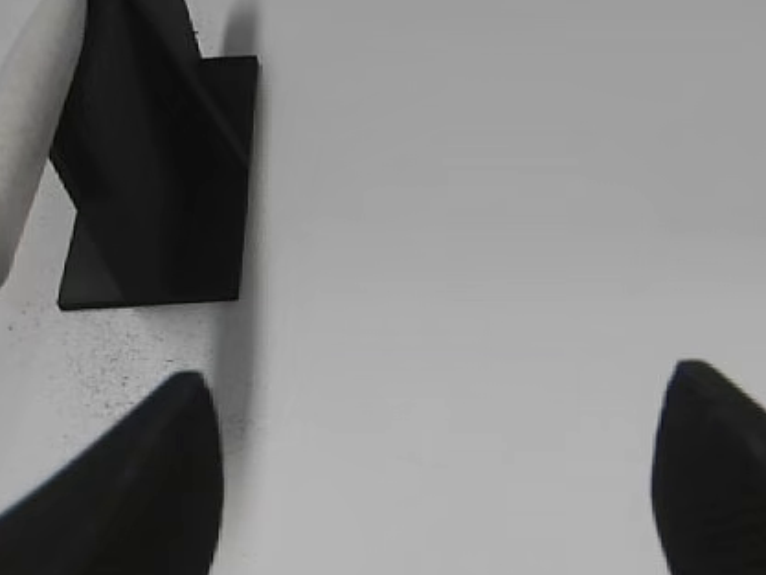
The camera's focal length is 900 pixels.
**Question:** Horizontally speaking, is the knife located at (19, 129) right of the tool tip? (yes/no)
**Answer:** No

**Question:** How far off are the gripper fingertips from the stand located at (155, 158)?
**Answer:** roughly 294 mm

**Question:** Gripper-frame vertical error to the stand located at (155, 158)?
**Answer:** Down 48 mm

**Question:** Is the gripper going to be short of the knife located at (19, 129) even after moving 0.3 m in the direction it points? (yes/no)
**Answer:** No

